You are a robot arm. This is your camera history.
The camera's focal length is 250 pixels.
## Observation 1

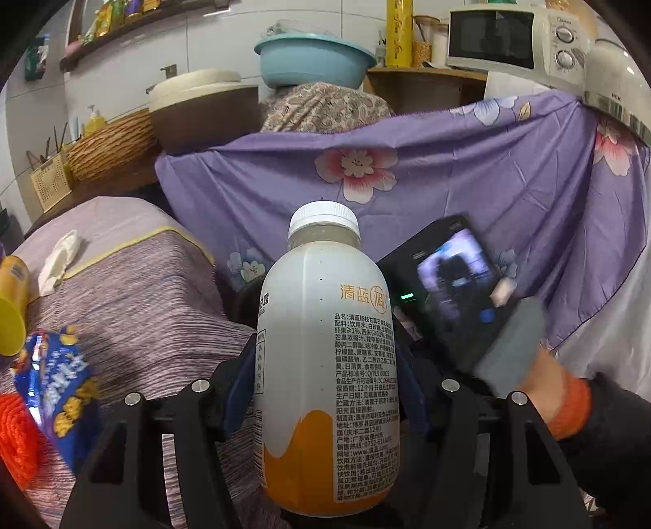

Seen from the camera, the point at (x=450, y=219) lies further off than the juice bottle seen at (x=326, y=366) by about 0.09 meters.
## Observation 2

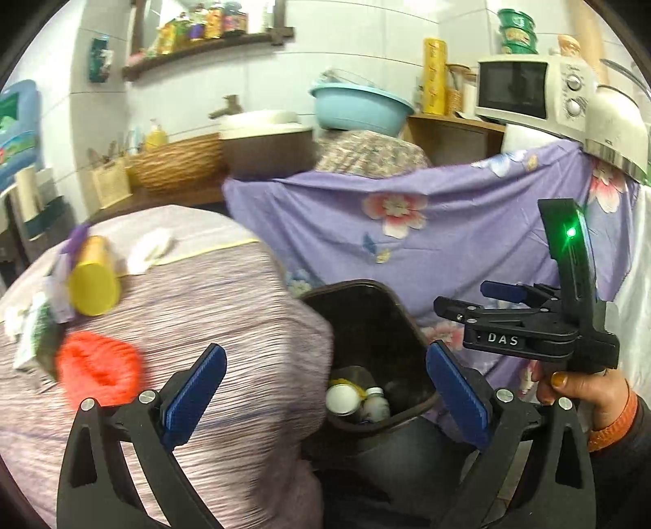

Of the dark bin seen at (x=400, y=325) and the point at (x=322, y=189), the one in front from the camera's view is the dark bin seen at (x=400, y=325).
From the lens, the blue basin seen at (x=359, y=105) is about 0.60 meters away.
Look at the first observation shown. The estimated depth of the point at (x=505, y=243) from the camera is 0.37 meters.
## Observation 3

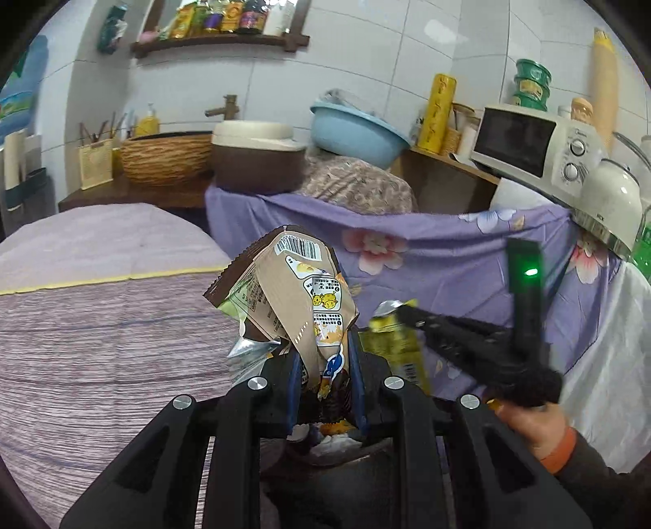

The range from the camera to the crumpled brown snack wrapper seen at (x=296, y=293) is 0.12 meters.
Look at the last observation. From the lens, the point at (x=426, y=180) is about 1.05 meters away.
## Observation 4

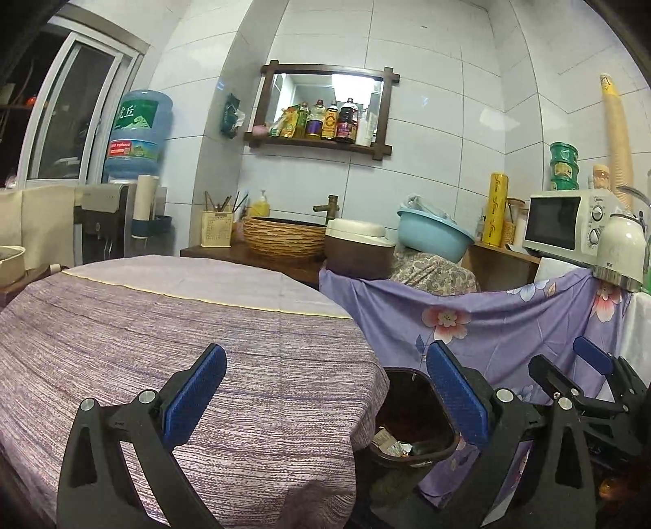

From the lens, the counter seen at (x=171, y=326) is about 0.35 meters away.
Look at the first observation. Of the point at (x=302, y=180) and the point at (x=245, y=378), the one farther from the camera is the point at (x=302, y=180).
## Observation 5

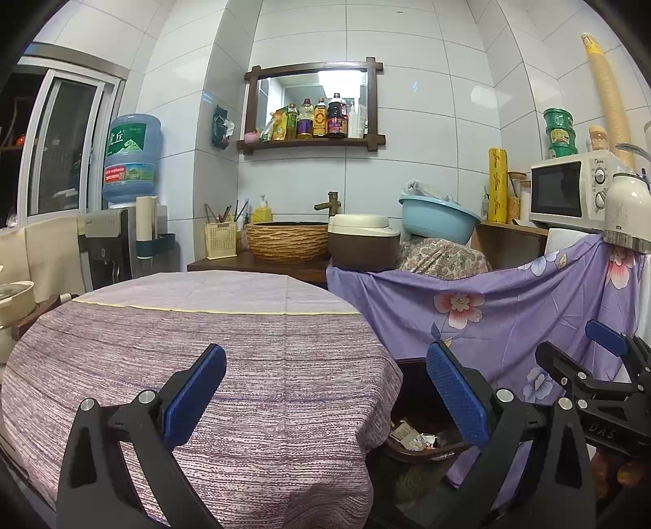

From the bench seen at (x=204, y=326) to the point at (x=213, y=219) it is 0.79 meters.
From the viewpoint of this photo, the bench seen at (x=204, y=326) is 0.41 meters away.
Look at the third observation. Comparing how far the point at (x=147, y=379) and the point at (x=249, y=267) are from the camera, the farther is the point at (x=147, y=379).
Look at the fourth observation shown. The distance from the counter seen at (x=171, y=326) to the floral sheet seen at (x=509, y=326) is 0.78 meters.
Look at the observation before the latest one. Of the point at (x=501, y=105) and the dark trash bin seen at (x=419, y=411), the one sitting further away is the point at (x=501, y=105).
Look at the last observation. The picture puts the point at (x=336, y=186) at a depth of 1.22 meters.
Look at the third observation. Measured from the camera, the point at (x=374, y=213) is 0.67 meters away.
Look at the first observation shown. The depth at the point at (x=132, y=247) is 0.20 meters.
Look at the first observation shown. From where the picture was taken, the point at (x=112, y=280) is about 0.17 meters away.
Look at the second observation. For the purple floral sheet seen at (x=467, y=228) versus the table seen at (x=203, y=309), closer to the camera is the table.
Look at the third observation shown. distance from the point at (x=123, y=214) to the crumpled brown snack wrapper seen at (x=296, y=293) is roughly 0.51 meters
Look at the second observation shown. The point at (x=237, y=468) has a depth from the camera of 0.11 meters.
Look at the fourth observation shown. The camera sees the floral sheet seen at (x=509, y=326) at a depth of 0.54 meters.
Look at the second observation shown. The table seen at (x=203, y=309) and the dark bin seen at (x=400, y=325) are 0.35 meters apart.
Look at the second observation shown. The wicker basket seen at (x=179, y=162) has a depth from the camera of 0.56 meters.
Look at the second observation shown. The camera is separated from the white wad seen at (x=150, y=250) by 0.29 meters.
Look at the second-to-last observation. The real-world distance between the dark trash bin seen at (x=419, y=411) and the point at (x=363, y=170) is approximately 1.10 meters.
